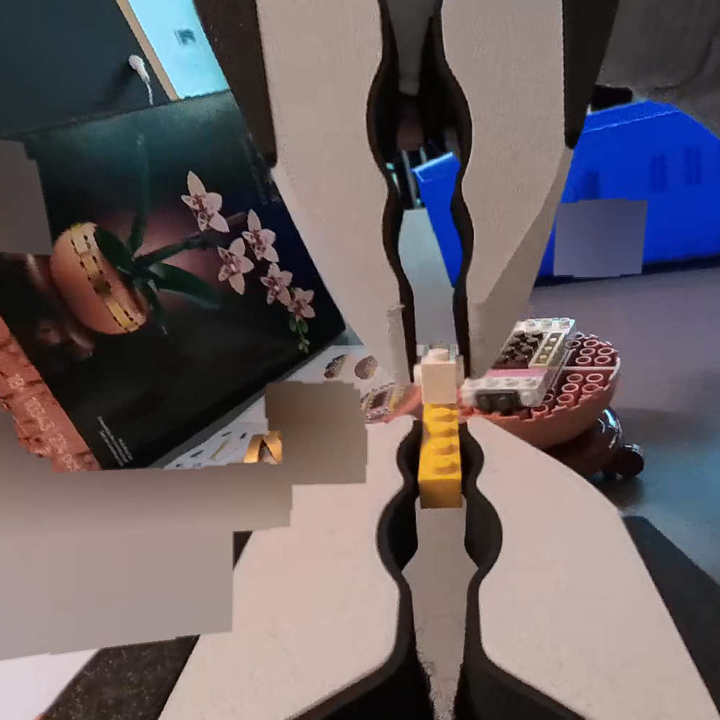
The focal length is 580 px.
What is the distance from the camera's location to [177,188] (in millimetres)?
411

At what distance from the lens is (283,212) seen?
474 mm

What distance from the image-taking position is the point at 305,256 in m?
0.492

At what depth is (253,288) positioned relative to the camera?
453 millimetres

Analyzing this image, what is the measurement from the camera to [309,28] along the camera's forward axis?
139 mm

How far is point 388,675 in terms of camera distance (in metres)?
0.064

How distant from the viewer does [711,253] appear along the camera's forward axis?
432 mm

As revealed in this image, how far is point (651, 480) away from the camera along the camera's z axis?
0.235m

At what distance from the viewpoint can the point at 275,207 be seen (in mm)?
469
